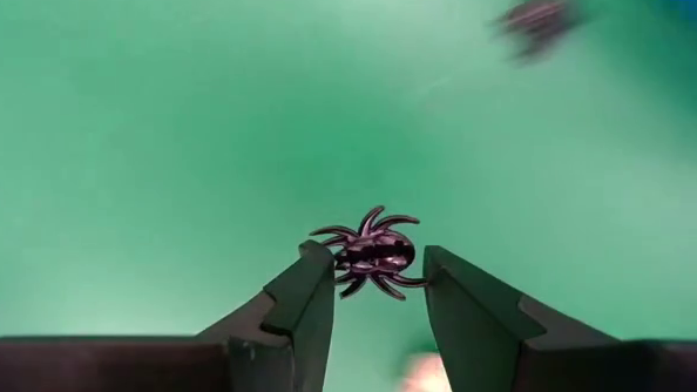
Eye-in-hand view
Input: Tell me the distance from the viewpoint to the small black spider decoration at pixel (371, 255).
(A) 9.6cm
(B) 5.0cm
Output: (A)
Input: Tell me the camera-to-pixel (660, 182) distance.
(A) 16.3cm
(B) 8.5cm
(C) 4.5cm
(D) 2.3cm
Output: (A)
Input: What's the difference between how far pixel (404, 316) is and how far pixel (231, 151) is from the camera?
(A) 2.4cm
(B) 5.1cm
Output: (A)
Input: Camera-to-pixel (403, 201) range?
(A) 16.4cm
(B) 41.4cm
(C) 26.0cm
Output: (A)
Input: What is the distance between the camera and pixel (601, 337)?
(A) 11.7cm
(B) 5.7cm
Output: (B)
